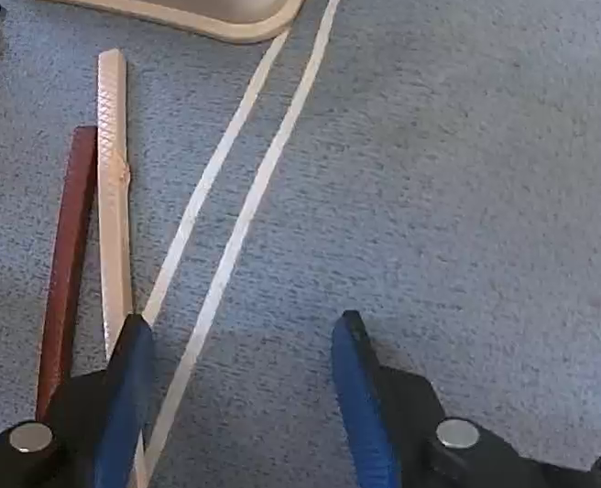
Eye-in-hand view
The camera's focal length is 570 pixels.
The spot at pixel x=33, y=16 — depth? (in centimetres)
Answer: Roughly 15 centimetres.
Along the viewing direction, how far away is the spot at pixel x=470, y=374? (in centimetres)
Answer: Approximately 12 centimetres.
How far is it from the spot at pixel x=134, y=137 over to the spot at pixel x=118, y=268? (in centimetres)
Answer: Somewhere around 4 centimetres.
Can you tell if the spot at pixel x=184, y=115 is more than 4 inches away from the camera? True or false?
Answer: True.
